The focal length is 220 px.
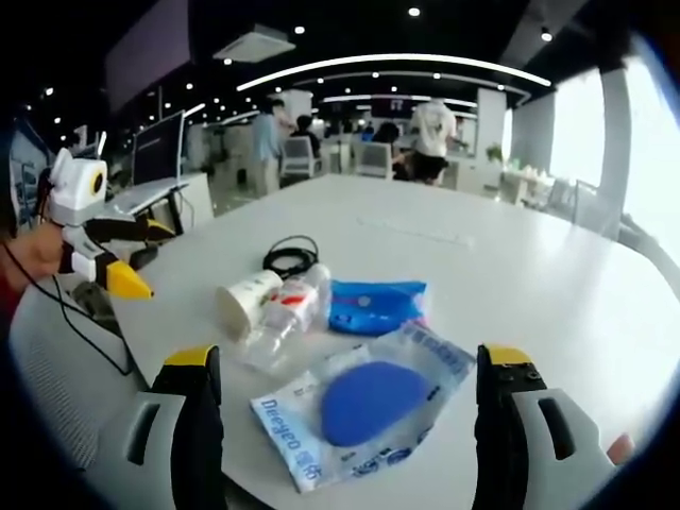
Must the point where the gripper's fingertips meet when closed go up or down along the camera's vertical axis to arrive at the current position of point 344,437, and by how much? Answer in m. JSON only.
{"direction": "down", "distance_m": 0.110}

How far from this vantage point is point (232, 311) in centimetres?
25.4

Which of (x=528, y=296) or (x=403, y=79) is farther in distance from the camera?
(x=403, y=79)

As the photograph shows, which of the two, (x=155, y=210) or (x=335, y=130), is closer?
(x=155, y=210)

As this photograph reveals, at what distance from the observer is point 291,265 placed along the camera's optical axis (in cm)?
41.8

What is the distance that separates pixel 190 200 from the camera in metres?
1.66

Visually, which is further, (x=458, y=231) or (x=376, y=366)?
(x=458, y=231)

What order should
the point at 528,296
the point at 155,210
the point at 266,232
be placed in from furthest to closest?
the point at 155,210, the point at 266,232, the point at 528,296

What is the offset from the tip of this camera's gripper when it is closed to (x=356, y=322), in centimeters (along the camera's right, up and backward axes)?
(0.4, -3.7, -15.3)

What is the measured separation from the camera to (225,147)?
13.750ft

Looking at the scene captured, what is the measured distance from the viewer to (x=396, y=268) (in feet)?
1.34

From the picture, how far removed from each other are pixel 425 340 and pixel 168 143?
86.1cm

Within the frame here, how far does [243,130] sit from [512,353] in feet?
17.01

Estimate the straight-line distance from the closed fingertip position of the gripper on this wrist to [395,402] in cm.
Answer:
11.0

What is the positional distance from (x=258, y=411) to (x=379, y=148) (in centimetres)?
258.1

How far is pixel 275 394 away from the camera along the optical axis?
180 millimetres

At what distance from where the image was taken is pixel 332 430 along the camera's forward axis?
154mm

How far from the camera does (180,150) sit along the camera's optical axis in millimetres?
518

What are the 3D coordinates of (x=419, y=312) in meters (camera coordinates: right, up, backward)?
(0.101, -0.084, -0.285)

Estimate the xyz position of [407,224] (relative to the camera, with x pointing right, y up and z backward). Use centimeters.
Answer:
(16.9, 6.9, -58.8)

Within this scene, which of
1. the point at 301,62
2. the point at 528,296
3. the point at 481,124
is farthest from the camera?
the point at 481,124

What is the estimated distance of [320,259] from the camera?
0.44m

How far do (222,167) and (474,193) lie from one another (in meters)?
4.94

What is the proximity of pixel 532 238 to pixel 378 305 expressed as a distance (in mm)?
603

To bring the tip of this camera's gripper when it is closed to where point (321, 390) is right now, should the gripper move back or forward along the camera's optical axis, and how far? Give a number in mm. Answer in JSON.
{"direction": "forward", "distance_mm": 68}

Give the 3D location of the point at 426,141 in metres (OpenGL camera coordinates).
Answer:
(0.969, 1.282, -2.318)

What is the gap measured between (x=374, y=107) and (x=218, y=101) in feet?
12.90
